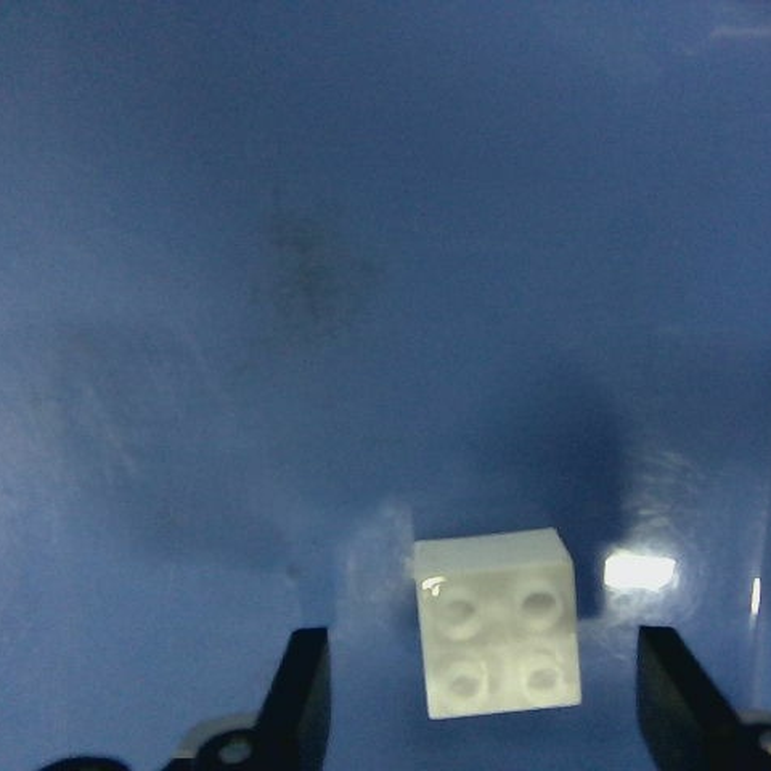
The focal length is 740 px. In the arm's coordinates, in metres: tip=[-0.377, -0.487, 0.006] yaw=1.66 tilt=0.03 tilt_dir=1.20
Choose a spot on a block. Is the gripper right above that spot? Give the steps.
Block: pixel (497, 603)
Spot straight below the gripper: (489, 655)
Gap right in the picture: about 0.001 m
Gap up in the picture: about 0.014 m
Picture right, in the arm's axes = (cos(yaw), sin(yaw)) = (cos(1.66), sin(1.66)) = (-0.089, 0.996)
Picture up, in the arm's axes = (-sin(yaw), cos(yaw)) = (-0.996, -0.089)
Move = gap right * picture right + gap up * picture up = 0.001 * (-0.089, 0.996) + 0.014 * (-0.996, -0.089) = (-0.014, 0.000) m
Goal = tip + move = (-0.377, -0.487) + (-0.014, 0.000) = (-0.391, -0.487) m
Length of the move = sqrt((-0.014)^2 + 0.000^2) = 0.014 m
Lined up (within 0.02 m)? 0.014 < 0.02, so yes
